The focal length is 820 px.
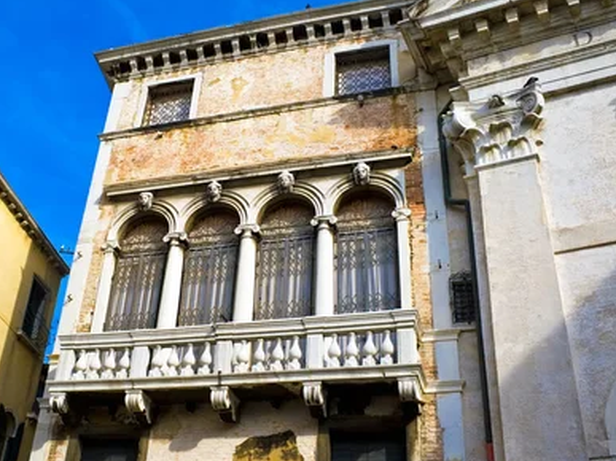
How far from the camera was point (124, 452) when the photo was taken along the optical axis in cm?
1166

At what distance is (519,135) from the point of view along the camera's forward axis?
11.9 meters

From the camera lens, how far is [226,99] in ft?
48.7

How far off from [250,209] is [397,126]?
2720mm

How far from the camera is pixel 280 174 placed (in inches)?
513

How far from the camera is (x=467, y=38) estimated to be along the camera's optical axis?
12.9 m

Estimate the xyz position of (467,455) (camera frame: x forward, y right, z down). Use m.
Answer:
(10.24, 1.93, 2.74)

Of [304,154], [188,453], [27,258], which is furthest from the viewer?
[27,258]

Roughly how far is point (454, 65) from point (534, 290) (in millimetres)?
4202

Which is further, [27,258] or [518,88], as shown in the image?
[27,258]

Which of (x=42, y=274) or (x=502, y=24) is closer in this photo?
(x=502, y=24)

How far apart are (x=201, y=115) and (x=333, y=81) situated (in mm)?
2495

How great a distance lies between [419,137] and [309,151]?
1812 millimetres

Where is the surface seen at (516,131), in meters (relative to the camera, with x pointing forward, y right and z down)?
(11.99, 3.01, -1.44)

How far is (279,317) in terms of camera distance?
39.6 ft

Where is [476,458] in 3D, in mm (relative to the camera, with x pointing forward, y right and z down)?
(10193, 2039, 2768)

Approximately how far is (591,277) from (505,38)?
4.17 m

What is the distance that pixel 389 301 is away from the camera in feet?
38.8

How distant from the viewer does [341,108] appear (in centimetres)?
1384

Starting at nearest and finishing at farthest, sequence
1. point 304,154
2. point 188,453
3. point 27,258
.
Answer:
point 188,453
point 304,154
point 27,258

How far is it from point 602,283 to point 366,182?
12.4 ft

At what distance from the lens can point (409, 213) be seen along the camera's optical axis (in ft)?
40.2
